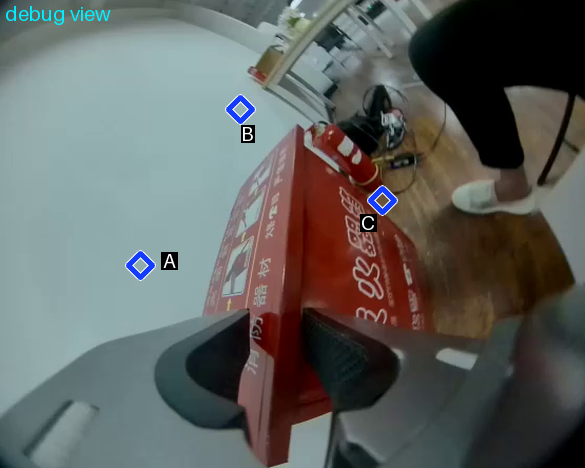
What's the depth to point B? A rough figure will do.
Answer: 57 centimeters
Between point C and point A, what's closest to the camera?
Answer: point A
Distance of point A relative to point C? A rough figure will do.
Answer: 97 centimeters
